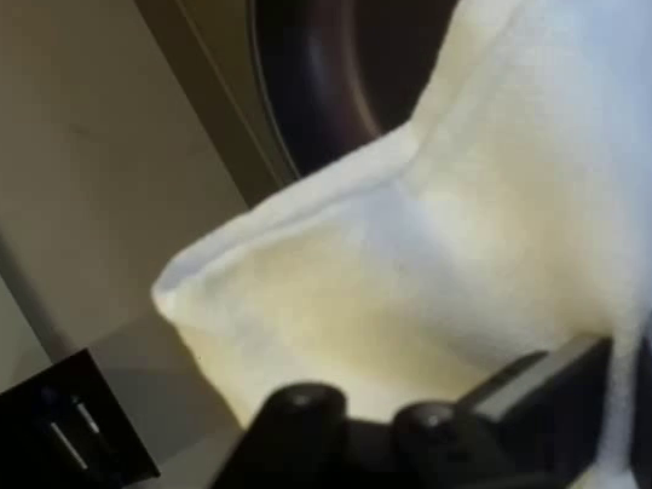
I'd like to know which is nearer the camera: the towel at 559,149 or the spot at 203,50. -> The towel at 559,149.
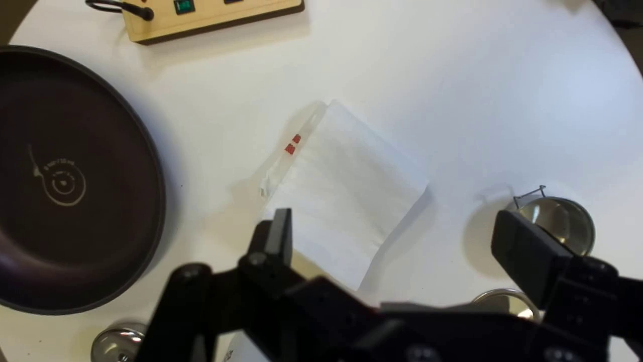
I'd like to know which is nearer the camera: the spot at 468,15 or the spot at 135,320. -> The spot at 468,15.
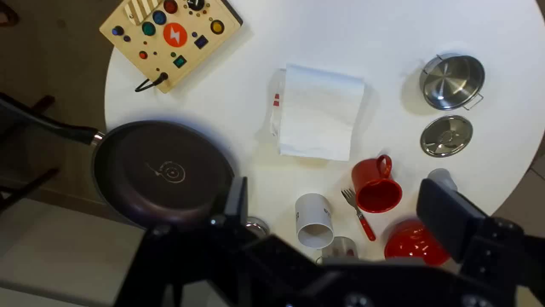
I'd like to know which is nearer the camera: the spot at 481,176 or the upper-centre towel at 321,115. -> The upper-centre towel at 321,115.
